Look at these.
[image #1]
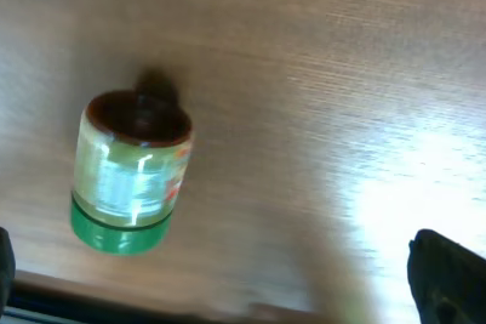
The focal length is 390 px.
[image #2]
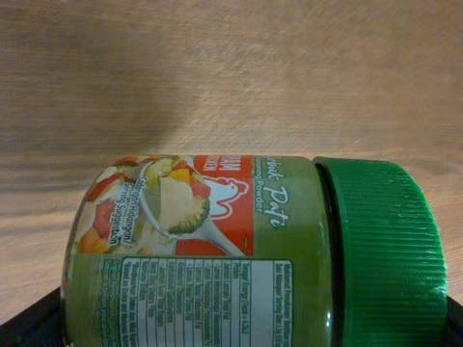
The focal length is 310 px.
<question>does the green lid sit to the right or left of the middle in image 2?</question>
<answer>Right</answer>
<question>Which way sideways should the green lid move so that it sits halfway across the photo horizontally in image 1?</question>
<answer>Right</answer>
